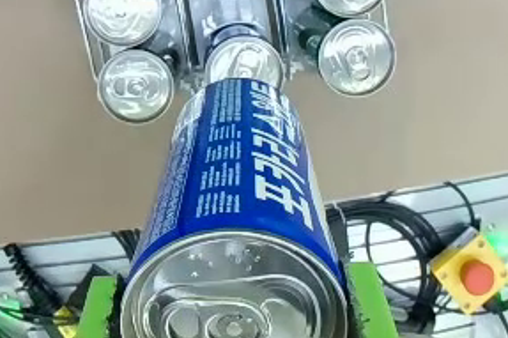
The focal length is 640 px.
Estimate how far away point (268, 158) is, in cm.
17.0
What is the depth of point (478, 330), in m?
0.766
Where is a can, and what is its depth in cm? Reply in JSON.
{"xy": [124, 2], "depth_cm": 41.4}
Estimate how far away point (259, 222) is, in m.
0.133
